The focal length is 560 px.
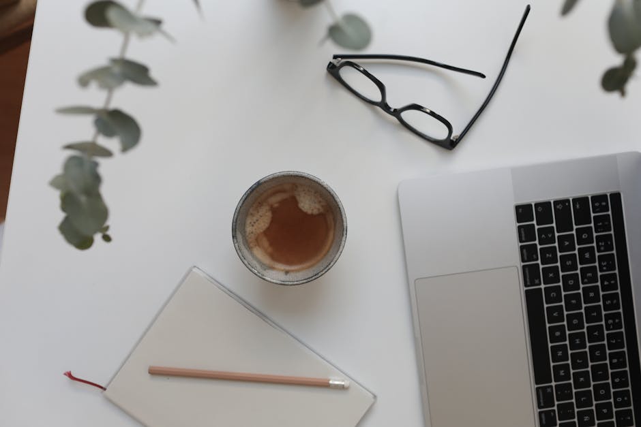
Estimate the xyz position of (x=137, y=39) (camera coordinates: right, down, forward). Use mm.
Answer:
(-255, -242, 780)

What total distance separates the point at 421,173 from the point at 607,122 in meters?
0.27

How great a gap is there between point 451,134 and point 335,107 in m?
0.17

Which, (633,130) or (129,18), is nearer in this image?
(129,18)

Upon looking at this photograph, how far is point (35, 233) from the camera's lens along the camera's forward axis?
795mm

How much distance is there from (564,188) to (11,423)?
847 mm

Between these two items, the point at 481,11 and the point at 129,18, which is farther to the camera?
the point at 481,11

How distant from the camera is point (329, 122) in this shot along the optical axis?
786 millimetres

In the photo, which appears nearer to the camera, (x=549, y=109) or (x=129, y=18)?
(x=129, y=18)

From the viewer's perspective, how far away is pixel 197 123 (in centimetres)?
79

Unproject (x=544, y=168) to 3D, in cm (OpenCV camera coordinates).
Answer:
(31, -6, 77)

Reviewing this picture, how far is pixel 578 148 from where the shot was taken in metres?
0.79

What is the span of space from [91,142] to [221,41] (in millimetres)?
355

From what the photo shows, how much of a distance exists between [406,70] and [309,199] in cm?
23

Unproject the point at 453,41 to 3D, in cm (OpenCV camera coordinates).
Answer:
(19, -24, 79)

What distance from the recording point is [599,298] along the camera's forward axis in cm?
77

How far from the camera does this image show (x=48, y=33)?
783 mm

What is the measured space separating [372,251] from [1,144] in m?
0.80

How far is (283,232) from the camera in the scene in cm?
77

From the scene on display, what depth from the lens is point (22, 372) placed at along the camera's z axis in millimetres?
801

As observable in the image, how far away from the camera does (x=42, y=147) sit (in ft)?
2.60
